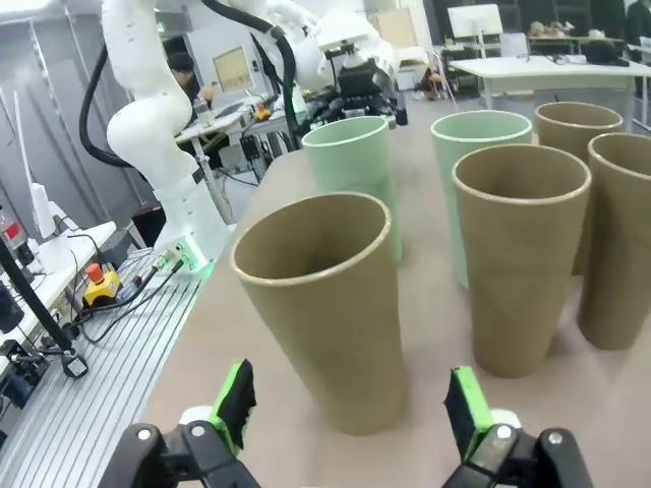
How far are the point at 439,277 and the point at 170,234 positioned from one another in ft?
2.113

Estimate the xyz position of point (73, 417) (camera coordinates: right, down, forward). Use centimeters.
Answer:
(-45.8, 28.9, 50.7)

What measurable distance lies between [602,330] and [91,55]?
5.006m

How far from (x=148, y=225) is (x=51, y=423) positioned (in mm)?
1982

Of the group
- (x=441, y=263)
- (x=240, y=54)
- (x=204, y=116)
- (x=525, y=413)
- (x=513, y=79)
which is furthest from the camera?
(x=240, y=54)

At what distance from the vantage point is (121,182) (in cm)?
401.2

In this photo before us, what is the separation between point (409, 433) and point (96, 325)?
778 millimetres

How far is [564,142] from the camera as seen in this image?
249 millimetres

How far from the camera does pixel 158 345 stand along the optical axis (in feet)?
2.066

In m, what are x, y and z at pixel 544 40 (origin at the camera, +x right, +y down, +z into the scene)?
(3.397, -3.383, 4.135)

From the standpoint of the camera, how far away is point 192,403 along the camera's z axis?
0.319 metres

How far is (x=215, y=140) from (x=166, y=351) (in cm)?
218.2

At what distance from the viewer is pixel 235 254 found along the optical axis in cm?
19.2

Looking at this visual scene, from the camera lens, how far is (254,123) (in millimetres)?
2272

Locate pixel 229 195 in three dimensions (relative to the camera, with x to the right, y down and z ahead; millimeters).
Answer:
(-749, -500, 2765)

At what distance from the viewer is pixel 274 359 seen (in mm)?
346

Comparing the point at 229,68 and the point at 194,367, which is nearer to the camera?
the point at 194,367

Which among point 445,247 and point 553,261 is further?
point 445,247

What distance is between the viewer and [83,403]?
535mm

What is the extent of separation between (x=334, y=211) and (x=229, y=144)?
8.649 ft

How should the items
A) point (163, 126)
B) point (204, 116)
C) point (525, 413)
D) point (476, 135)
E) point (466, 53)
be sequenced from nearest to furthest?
point (525, 413)
point (476, 135)
point (163, 126)
point (204, 116)
point (466, 53)

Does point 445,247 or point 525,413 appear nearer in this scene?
point 525,413

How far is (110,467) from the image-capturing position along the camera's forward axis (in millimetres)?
64
